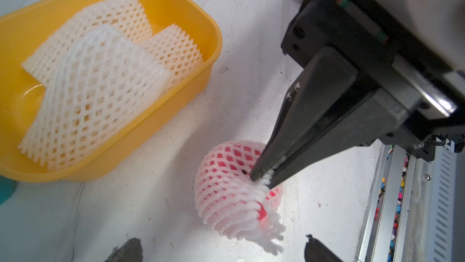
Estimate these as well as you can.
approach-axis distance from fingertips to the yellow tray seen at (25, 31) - 14.8 cm.
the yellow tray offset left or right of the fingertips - Left by 20.6 cm.
